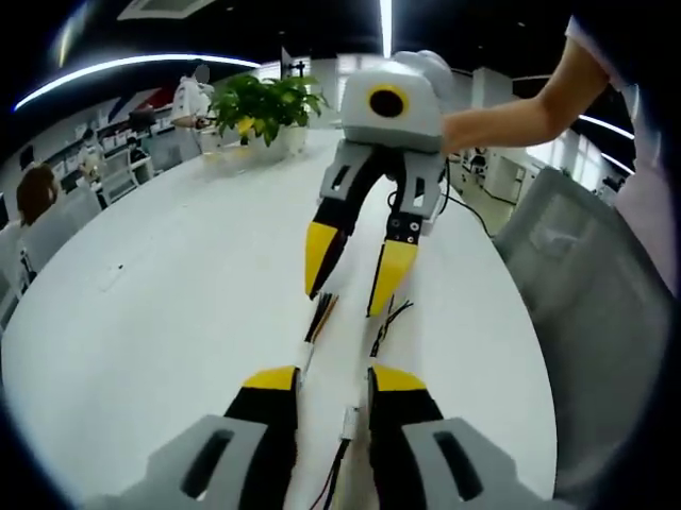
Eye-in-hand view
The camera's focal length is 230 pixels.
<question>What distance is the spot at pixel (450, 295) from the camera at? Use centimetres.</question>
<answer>21.8 centimetres</answer>
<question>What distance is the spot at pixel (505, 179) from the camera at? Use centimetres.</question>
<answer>278.8 centimetres</answer>
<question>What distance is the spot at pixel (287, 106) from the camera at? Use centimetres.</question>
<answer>53.7 centimetres</answer>
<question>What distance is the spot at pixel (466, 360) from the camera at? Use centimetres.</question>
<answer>15.6 centimetres</answer>
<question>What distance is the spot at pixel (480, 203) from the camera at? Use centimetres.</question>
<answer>274.1 centimetres</answer>
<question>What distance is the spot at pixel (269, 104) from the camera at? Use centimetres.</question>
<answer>51.6 centimetres</answer>
